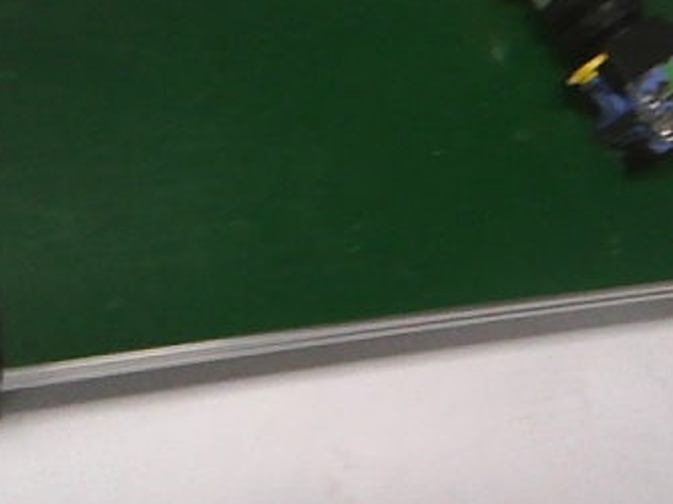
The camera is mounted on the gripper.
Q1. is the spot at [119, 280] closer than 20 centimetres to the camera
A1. No.

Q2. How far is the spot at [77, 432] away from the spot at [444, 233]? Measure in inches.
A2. 5 inches.

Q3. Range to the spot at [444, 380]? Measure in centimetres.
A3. 35 centimetres.

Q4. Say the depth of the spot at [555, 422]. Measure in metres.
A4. 0.35 metres.

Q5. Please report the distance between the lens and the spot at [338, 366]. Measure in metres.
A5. 0.34 metres.

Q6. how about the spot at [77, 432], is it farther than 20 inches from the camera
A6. No.

